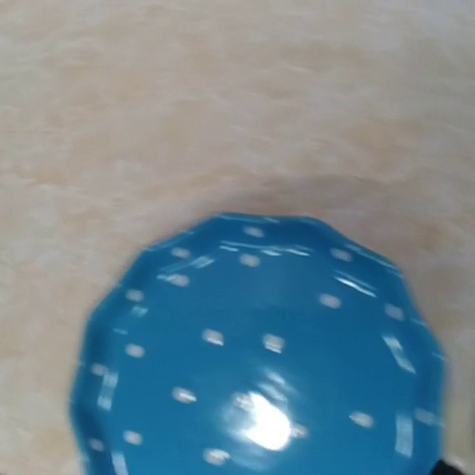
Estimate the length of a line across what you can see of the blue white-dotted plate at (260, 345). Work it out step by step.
Actual size ≈ 18.8 cm
Opposite edges: (83, 344), (437, 344)
Size in pixels = 437 − 83 = 354 px
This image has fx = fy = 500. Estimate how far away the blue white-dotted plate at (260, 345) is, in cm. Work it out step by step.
Depth = focal length × actual size ÷ size in pixels = 500 × 18.8 ÷ 354 = 26.6 cm
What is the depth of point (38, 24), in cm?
41.9
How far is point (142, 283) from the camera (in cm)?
29.0
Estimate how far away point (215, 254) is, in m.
0.290
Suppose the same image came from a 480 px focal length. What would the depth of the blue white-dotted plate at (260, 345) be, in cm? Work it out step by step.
Depth = focal length × actual size ÷ size in pixels = 480 × 18.8 ÷ 354 = 25.5 cm
